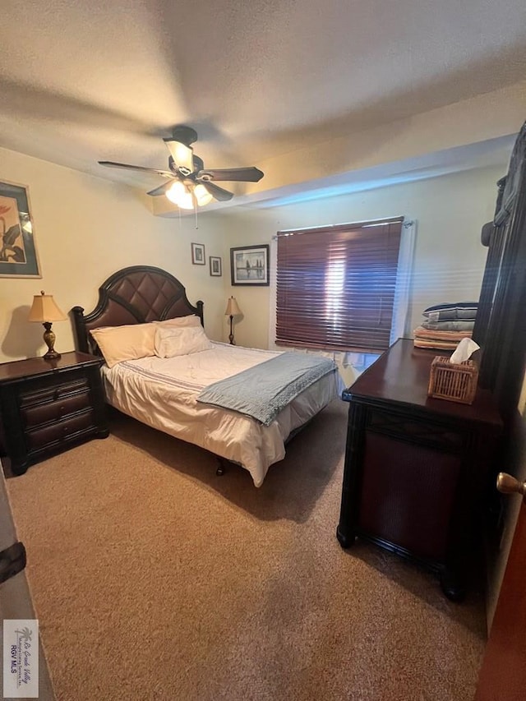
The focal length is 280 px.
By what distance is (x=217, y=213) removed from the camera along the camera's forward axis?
394 cm

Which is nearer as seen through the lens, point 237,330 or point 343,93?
point 343,93

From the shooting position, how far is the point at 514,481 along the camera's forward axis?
1.98 feet

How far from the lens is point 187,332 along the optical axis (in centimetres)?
330

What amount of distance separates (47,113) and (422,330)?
3.01 m

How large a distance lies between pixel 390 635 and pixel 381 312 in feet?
8.62

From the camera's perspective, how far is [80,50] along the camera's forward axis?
1.35 meters

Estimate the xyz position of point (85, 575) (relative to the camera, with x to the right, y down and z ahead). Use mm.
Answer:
(-885, 1120, 1408)

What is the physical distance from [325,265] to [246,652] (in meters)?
3.27

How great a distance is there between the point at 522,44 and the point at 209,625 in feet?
9.66

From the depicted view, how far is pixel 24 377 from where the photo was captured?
211 centimetres

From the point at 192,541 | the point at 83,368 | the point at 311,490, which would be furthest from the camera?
the point at 83,368

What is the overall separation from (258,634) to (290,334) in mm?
3031

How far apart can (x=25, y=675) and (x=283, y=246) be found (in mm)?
3740

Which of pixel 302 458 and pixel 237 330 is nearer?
pixel 302 458

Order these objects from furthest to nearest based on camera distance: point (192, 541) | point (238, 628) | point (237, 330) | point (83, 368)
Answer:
point (237, 330)
point (83, 368)
point (192, 541)
point (238, 628)

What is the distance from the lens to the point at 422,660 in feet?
3.58

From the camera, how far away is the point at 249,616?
4.06ft

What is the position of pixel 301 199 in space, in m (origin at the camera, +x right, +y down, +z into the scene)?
(0.45, -1.78, 3.33)

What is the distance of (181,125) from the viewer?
1.95 metres

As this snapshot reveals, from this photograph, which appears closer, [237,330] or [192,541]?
[192,541]

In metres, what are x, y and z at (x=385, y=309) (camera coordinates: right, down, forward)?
(1.33, -0.45, 3.09)

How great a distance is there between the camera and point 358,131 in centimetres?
203
